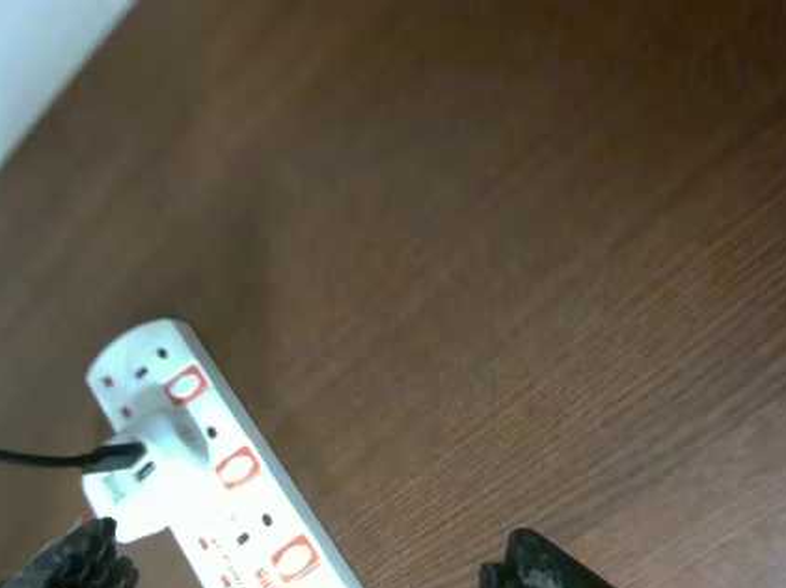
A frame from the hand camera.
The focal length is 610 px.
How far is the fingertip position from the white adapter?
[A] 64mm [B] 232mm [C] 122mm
B
